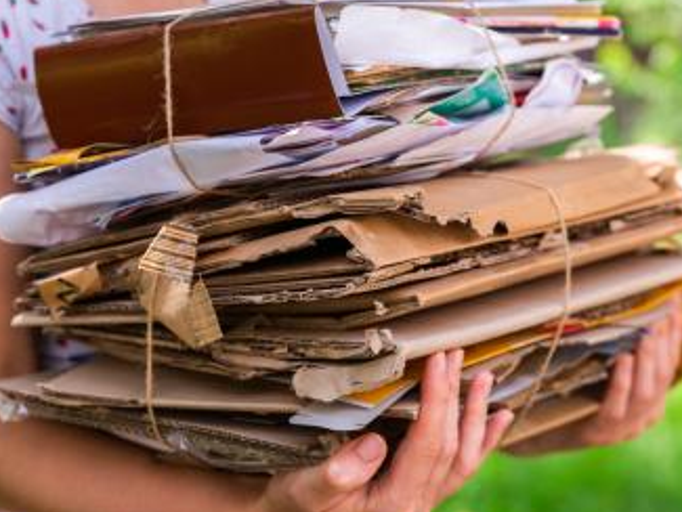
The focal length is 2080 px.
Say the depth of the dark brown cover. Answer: 1.27m.
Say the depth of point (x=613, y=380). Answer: 1.58m.
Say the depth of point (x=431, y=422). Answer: 1.29m.
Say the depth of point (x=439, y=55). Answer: 1.34m.
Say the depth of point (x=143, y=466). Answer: 1.38m.
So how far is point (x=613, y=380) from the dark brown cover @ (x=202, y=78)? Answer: 0.47m.
